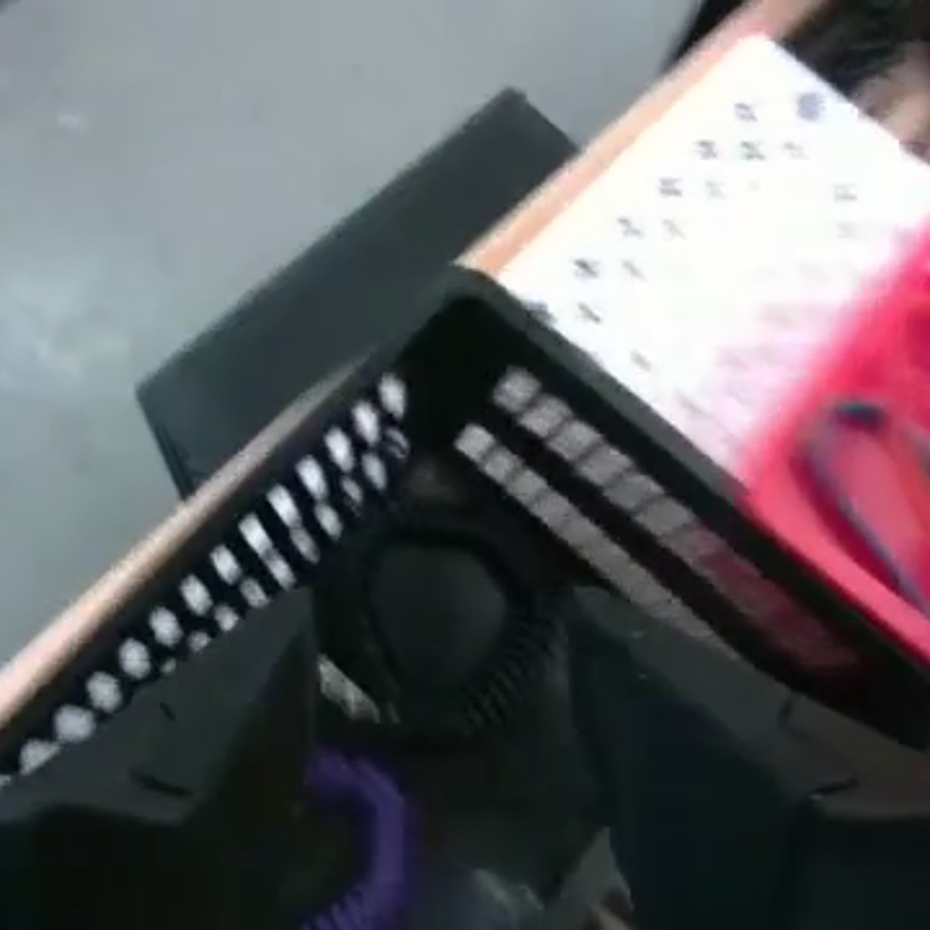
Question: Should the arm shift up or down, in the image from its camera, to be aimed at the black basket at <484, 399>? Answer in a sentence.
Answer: Go up to aim at the black basket at <484, 399>.

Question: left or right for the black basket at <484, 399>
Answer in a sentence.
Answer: The answer is right.

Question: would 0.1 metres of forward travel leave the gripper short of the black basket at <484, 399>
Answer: No.

